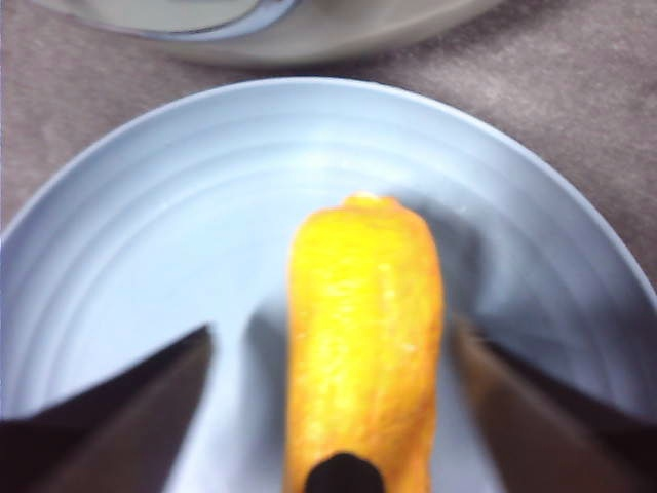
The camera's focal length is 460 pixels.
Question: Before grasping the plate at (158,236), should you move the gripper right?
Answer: nope

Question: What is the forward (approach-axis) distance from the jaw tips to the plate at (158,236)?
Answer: 1.1 inches in the pointing direction.

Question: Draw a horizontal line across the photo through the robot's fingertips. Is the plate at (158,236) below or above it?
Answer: The plate at (158,236) appears above the robot's fingertips in the photo.

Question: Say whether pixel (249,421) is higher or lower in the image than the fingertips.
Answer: In the image, pixel (249,421) appears lower than the fingertips.

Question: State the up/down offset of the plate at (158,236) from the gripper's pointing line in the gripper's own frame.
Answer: It's 0.8 inches up.

